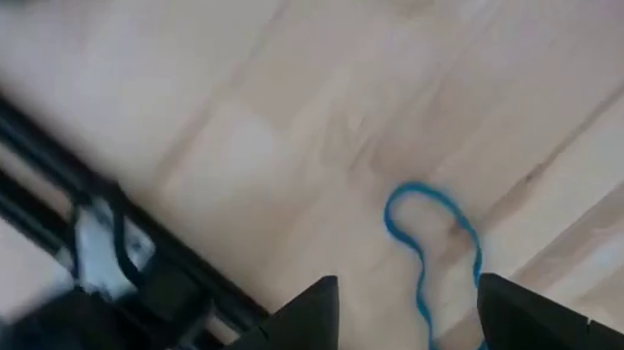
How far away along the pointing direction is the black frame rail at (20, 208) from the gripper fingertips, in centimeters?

16.9

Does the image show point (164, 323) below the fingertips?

yes

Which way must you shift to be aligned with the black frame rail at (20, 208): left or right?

left

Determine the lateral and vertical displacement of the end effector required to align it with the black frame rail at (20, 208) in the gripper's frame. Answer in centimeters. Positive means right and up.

-26.7, -3.3

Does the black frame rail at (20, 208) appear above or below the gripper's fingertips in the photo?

above

